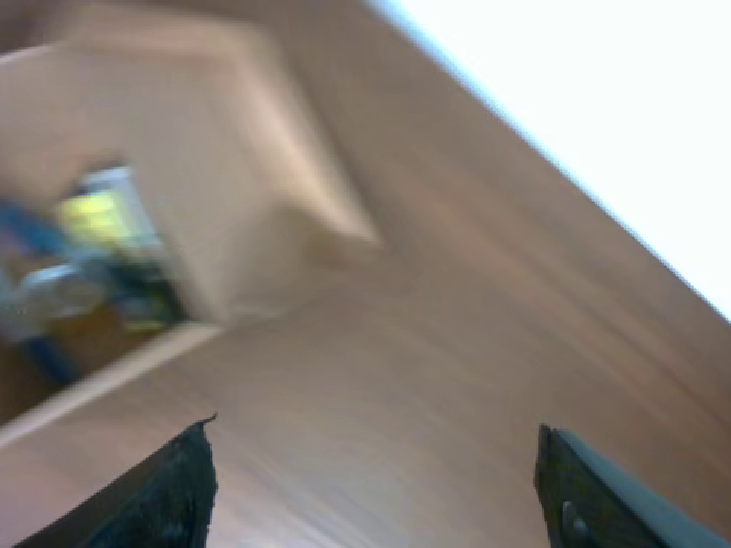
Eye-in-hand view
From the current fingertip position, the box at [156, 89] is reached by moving 7.3 in to the left, 1.6 in up and 14.0 in forward.
